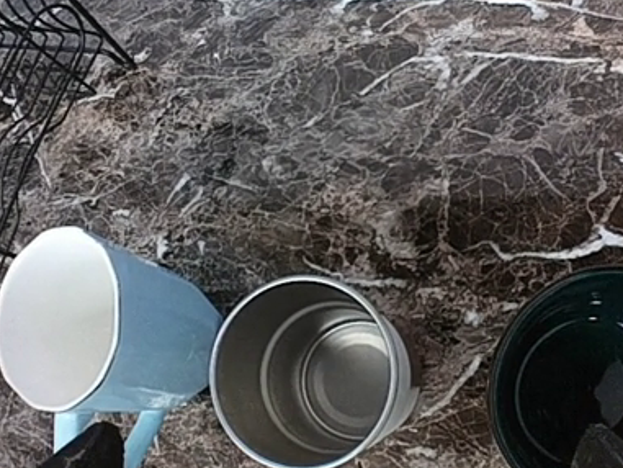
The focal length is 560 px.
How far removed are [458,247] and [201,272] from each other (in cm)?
15.4

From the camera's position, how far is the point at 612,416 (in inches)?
9.04

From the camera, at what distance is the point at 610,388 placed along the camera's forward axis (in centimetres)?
23.3

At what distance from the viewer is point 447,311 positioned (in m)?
0.279

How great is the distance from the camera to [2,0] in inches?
21.39

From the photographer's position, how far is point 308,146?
0.336 metres

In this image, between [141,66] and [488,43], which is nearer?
[488,43]

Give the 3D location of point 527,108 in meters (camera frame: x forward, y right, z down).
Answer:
(0.291, 0.120, -0.069)

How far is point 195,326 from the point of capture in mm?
274

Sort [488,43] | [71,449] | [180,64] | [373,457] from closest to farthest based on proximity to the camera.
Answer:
[71,449]
[373,457]
[488,43]
[180,64]

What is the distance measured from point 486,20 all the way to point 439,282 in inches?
6.47

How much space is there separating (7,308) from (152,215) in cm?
13.8

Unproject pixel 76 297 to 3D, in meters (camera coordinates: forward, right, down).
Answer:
(0.273, -0.122, 0.034)

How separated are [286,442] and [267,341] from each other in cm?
4.8

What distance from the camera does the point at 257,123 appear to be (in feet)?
1.163

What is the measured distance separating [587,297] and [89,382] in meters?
0.213

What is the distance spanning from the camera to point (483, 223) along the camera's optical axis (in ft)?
0.933

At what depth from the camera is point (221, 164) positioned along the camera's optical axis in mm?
355

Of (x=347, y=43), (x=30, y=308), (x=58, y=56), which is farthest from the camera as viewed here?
(x=58, y=56)

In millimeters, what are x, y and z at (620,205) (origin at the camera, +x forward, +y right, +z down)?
(259, 159, -12)

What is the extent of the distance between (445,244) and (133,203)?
0.213 meters

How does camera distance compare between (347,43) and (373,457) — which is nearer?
(373,457)

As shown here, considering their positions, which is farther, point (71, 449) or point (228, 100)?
point (228, 100)
